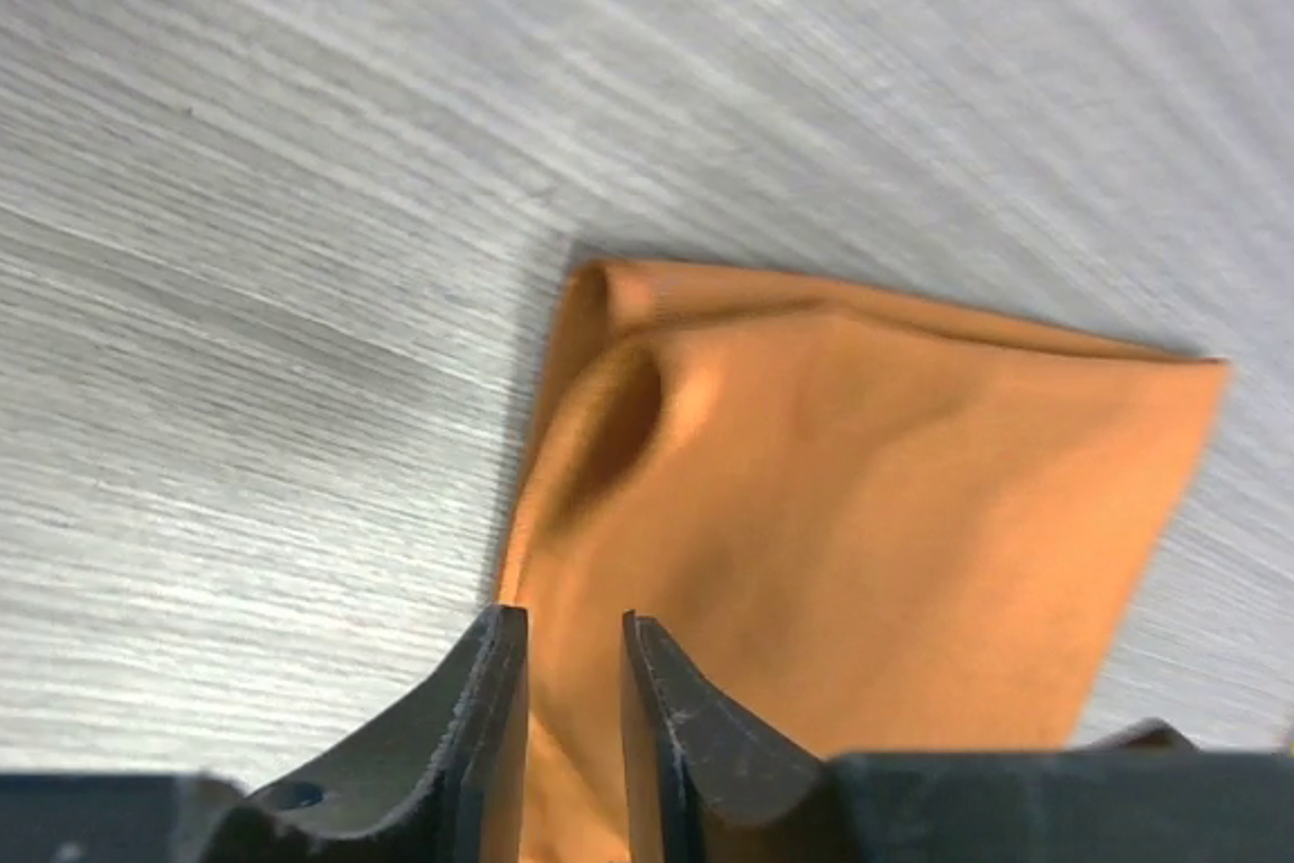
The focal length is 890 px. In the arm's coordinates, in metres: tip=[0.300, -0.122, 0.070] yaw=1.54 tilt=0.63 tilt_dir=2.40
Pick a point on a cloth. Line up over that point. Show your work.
Cloth: pixel (886, 506)
Where the gripper would land: (460, 510)
Error right in the image ≈ 0.127 m
Error up in the image ≈ -0.021 m
Image right, in the arm's axes = (cos(yaw), sin(yaw)) = (cos(1.54), sin(1.54)) = (0.031, 1.000)
Image up, in the arm's axes = (-sin(yaw), cos(yaw)) = (-1.000, 0.031)
Move = error right × image right + error up × image up = 0.127 × (0.031, 1.000) + (-0.021) × (-1.000, 0.031) = (0.025, 0.126) m
Goal = tip + move = (0.300, -0.122) + (0.025, 0.126) = (0.325, 0.004) m
Distance to move = √(0.025² + 0.126²) = 0.128 m
Lined up before the move (within 0.02 m)? 0.128 ≥ 0.02, so no
